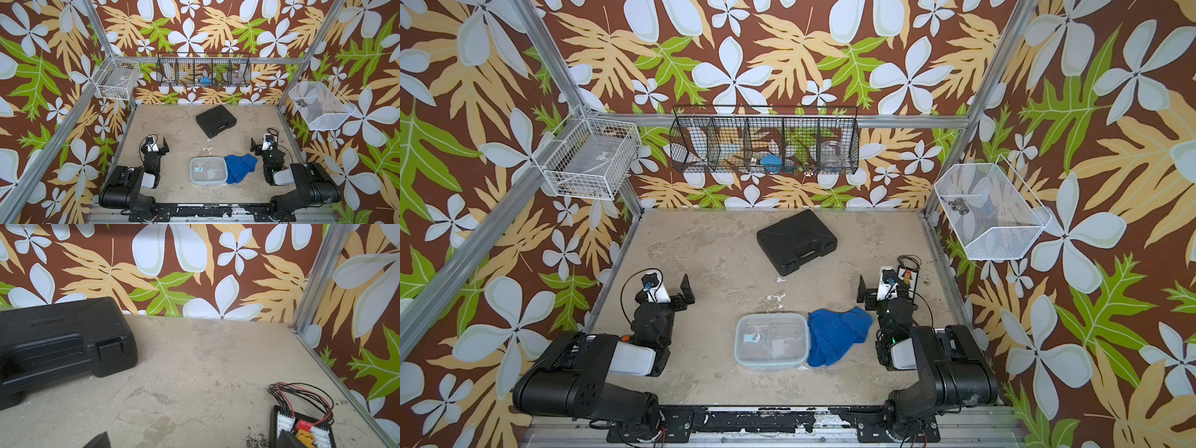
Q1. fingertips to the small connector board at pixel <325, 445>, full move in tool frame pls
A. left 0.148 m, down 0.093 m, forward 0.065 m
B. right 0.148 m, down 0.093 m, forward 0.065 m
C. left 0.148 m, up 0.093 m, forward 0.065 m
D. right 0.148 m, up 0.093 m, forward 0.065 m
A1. B

